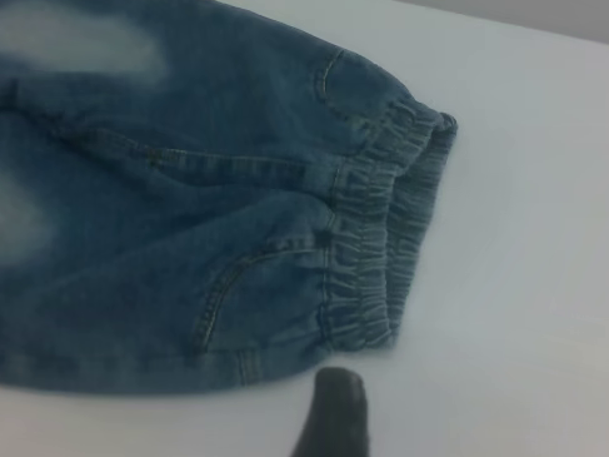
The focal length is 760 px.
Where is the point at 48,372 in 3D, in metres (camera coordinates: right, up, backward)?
(-0.155, -0.087, -0.459)

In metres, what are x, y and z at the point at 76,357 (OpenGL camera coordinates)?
(-0.139, -0.079, -0.465)

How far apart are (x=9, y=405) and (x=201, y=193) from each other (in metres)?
0.188

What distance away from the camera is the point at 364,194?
54.1cm

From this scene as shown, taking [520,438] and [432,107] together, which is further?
[432,107]

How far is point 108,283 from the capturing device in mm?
494

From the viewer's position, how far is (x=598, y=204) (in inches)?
22.86

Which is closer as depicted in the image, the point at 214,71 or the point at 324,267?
the point at 324,267

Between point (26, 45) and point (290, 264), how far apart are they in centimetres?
33.3

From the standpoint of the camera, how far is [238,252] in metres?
0.503

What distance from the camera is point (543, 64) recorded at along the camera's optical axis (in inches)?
27.18

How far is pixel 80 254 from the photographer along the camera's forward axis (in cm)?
51.0

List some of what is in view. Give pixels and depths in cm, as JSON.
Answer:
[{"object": "table", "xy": [560, 283], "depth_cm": 53.1}, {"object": "pants", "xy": [135, 210], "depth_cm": 53.5}, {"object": "ruched waistband", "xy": [365, 241], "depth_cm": 51.2}]

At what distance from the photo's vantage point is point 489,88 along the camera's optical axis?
0.666m

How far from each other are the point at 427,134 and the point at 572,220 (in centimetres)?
12.4

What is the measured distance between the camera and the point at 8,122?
1.940ft

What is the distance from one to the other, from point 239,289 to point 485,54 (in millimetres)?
352

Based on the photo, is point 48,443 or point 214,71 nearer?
point 48,443
